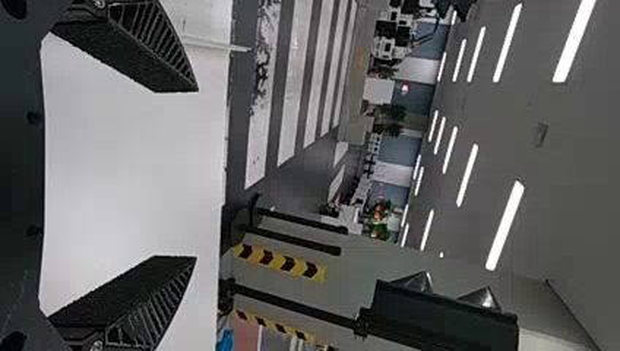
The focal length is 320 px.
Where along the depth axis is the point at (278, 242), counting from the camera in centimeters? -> 279 centimetres
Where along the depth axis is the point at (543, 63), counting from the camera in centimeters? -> 382 centimetres
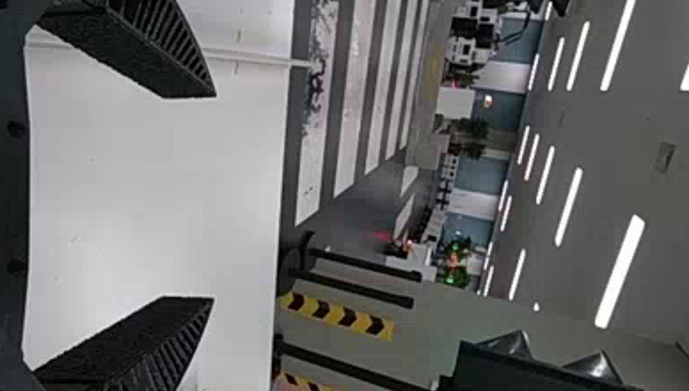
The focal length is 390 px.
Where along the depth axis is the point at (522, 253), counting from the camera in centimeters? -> 842 centimetres
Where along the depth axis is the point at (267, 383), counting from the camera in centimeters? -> 77 centimetres
